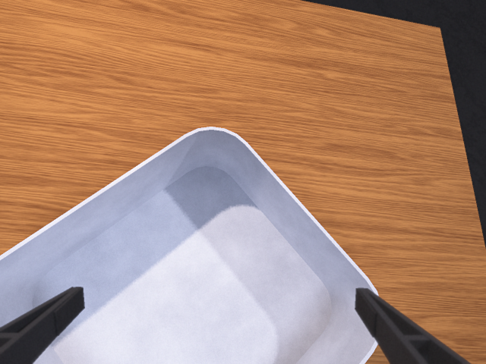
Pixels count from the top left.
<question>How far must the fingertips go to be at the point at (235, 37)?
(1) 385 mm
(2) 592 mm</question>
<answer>1</answer>
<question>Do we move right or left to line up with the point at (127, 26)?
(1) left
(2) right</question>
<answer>1</answer>
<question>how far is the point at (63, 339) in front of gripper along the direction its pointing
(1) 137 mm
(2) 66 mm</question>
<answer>1</answer>
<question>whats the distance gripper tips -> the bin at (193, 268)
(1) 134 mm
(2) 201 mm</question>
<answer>2</answer>
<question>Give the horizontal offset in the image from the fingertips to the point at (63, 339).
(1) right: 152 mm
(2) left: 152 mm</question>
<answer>2</answer>
